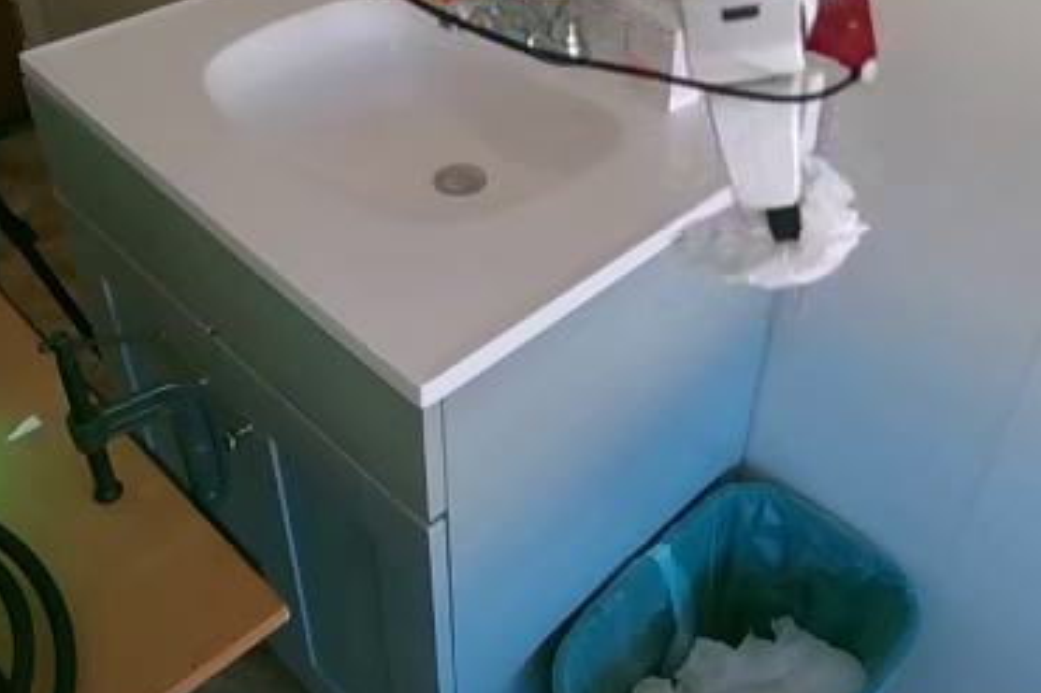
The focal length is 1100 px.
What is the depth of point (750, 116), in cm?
60.5
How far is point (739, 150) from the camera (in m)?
0.61
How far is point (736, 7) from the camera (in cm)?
61.3
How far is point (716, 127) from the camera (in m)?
0.61
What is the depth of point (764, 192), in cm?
62.5
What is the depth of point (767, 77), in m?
0.60
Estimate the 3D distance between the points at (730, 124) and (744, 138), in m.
0.01
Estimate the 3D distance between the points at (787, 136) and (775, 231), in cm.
16.0
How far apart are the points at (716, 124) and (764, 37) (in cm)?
5.4
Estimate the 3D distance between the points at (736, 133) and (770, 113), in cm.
2.2
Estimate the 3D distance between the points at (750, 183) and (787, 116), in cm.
4.6
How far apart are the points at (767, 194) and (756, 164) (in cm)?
2.1
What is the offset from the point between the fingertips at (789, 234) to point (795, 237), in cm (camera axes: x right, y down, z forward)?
0.2, 0.2, -0.9
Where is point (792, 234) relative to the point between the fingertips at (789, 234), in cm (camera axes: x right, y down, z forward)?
0.0, 0.0, -1.1
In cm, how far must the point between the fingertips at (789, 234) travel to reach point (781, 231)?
1.4
